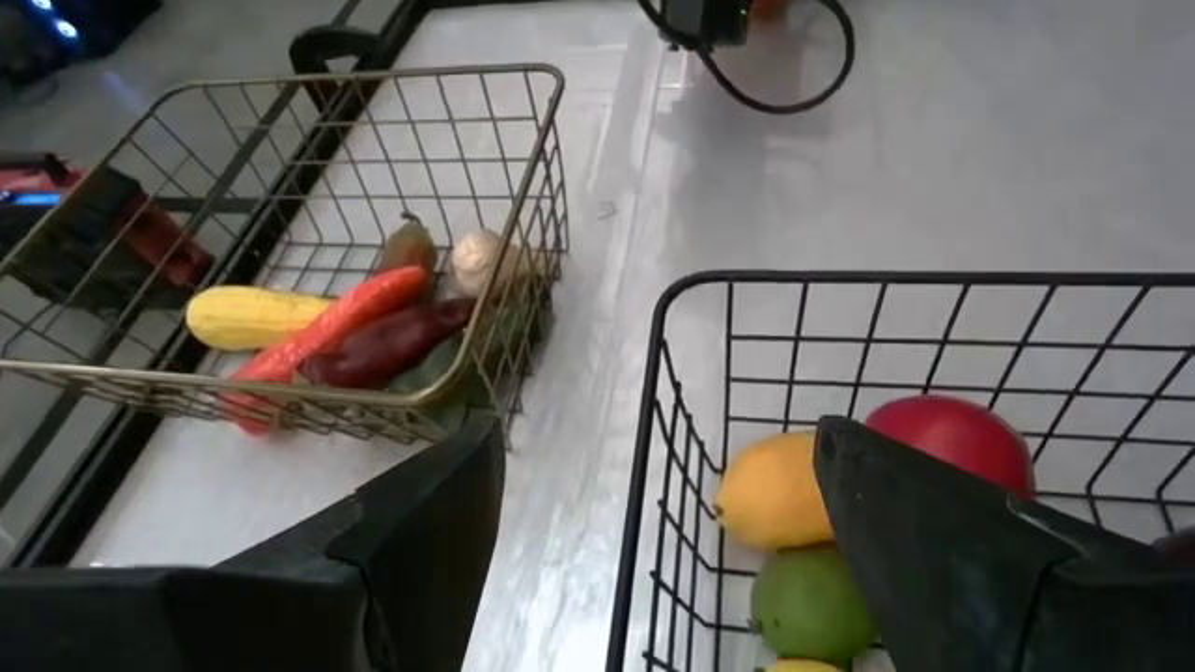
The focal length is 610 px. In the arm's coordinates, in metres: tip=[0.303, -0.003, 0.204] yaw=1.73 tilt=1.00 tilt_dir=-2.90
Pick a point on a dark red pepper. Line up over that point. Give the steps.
Dark red pepper: pixel (383, 351)
Spot straight below the gripper: (687, 654)
Error right in the picture ~ -0.151 m
Error up in the picture ~ 0.142 m
Picture right, in the arm's axes = (cos(yaw), sin(yaw)) = (cos(1.73), sin(1.73)) = (-0.159, 0.987)
Picture up, in the arm's axes = (-sin(yaw), cos(yaw)) = (-0.987, -0.159)
Move = error right * picture right + error up * picture up = -0.151 * (-0.159, 0.987) + 0.142 * (-0.987, -0.159) = (-0.116, -0.172) m
New position = tip + move = (0.303, -0.003) + (-0.116, -0.172) = (0.187, -0.175) m
Distance to move = sqrt((-0.116)**2 + (-0.172)**2) = 0.207 m
Lined up to begin with (within 0.02 m)? 0.207 >= 0.02, so no
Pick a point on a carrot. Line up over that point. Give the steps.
Carrot: pixel (393, 290)
Spot straight below the gripper: (687, 654)
Error right in the picture ~ -0.159 m
Error up in the picture ~ 0.191 m
Picture right, in the arm's axes = (cos(yaw), sin(yaw)) = (cos(1.73), sin(1.73)) = (-0.159, 0.987)
Picture up, in the arm's axes = (-sin(yaw), cos(yaw)) = (-0.987, -0.159)
Move = error right * picture right + error up * picture up = -0.159 * (-0.159, 0.987) + 0.191 * (-0.987, -0.159) = (-0.163, -0.187) m
New position = tip + move = (0.303, -0.003) + (-0.163, -0.187) = (0.140, -0.190) m
Distance to move = sqrt((-0.163)**2 + (-0.187)**2) = 0.248 m
Lined up to begin with (within 0.02 m)? 0.248 >= 0.02, so no
